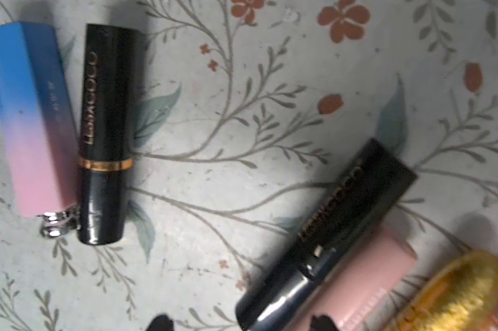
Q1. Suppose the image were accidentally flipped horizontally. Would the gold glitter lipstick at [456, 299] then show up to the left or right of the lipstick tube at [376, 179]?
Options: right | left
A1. left

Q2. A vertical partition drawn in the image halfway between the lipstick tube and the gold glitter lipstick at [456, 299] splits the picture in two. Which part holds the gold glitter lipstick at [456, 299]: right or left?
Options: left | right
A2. right

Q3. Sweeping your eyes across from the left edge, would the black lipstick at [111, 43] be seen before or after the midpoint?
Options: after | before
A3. before

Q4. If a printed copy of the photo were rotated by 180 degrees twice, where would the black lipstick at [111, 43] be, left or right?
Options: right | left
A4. left

